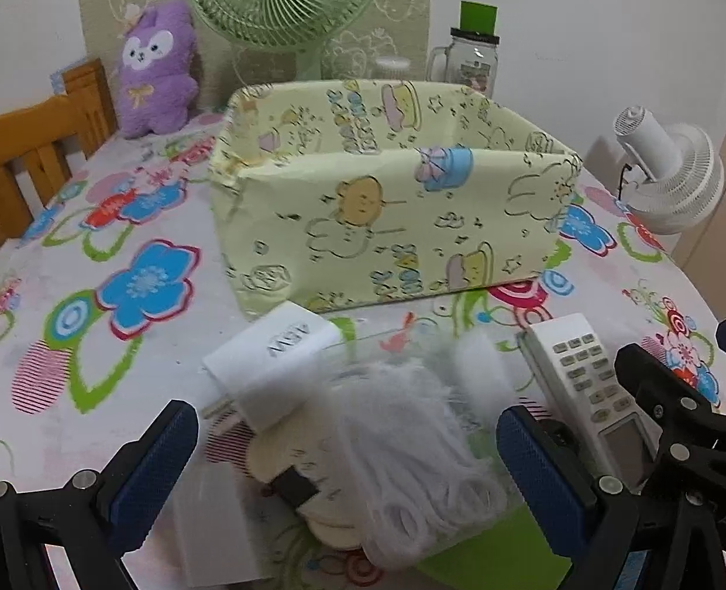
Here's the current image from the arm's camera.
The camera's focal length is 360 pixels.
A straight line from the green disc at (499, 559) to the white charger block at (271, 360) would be 135 millimeters long.
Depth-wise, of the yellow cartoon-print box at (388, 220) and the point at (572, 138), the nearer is the yellow cartoon-print box at (388, 220).
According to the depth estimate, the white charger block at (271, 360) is 155 millimeters from the camera.
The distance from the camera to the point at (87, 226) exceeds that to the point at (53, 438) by 138 millimeters.
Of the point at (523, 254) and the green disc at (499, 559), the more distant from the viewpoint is the point at (523, 254).
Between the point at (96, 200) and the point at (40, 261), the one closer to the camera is the point at (40, 261).
